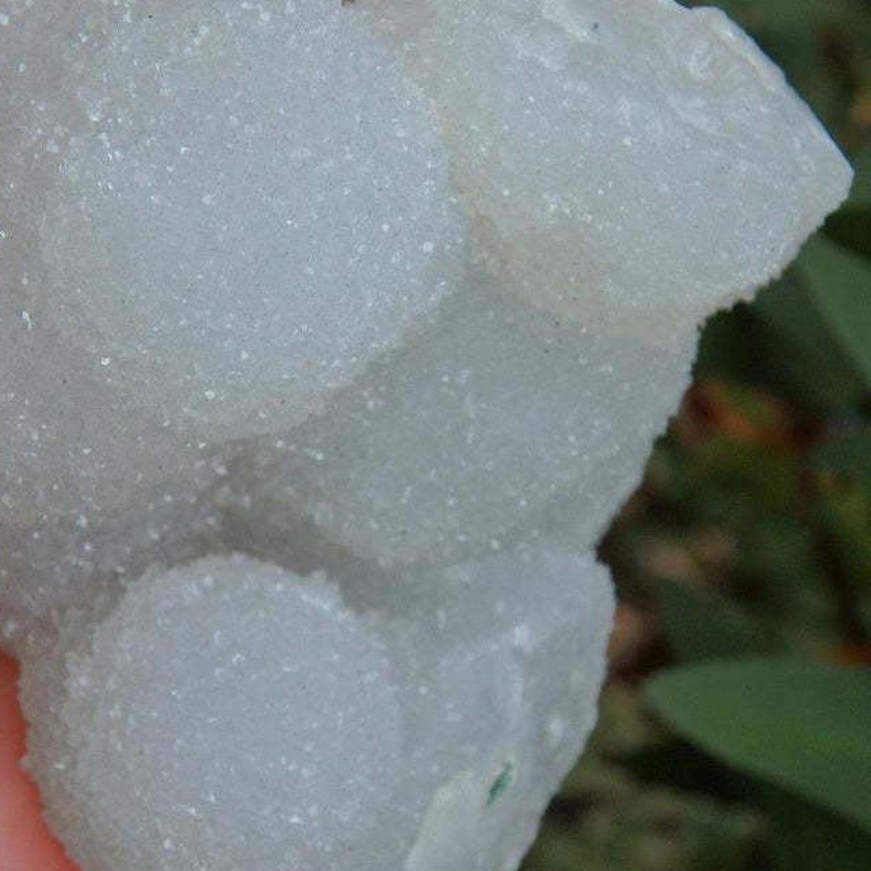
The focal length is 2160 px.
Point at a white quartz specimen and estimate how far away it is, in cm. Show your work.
Position in the image: (317, 760)
Edge pixels: (52, 818), (596, 690)
Size in pixels = sqrt((596 - 52)^2 + (818 - 690)^2) = 559 px
Real size: about 4.5 cm
Distance = focal length * real size / size in pixels = 2160 * 4.5 / 559 = 17.4 cm
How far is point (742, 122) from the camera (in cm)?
17.6
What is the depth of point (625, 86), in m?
0.173
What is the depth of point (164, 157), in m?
0.161
